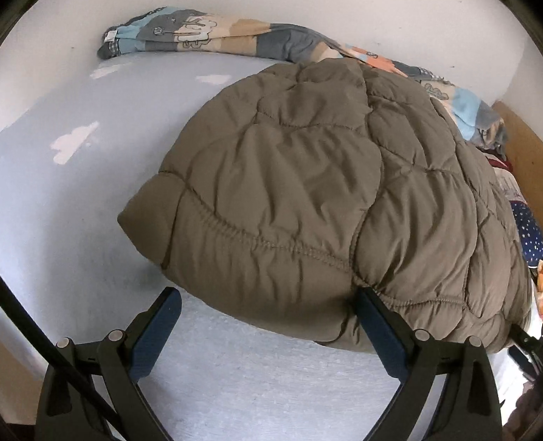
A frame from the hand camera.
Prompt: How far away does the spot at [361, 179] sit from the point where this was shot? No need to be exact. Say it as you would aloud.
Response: Eleven centimetres.

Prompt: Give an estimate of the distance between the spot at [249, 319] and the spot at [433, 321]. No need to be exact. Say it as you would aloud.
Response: Eleven centimetres.

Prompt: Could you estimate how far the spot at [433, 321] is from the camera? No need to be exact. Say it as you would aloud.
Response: Nine centimetres.

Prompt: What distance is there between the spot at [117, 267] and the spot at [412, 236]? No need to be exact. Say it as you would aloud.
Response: Twenty centimetres.

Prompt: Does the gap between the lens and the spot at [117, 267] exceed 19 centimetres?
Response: No.

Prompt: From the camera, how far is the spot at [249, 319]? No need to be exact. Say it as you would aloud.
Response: Ten centimetres.

